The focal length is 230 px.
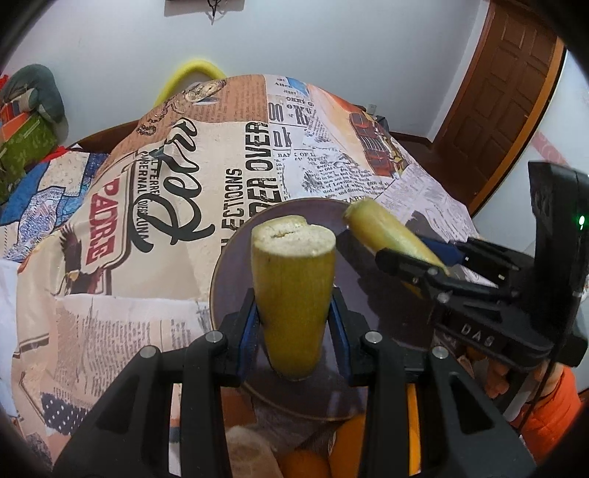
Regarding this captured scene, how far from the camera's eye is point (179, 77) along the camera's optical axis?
86.9 cm

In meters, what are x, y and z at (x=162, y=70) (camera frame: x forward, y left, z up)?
(0.807, 0.710, 0.896)

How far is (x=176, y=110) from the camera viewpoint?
369mm

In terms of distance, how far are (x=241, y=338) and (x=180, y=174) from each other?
27.6 cm

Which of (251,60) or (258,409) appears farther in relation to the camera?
(251,60)

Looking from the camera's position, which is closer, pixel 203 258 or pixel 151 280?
pixel 151 280

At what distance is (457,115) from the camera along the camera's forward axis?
1.466 m

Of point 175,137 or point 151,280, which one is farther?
point 175,137

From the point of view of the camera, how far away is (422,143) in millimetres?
1954

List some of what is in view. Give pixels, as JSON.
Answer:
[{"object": "brown panelled door", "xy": [508, 91]}]

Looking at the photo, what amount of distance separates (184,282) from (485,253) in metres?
0.245

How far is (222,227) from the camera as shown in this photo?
21.5cm

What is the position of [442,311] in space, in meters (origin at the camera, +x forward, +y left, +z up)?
(0.091, -0.073, -0.037)

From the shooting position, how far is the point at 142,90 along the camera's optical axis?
83.8cm

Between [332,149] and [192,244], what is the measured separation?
288mm

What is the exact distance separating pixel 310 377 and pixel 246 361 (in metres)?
0.090

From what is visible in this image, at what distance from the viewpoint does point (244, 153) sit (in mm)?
332

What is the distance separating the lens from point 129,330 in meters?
0.124
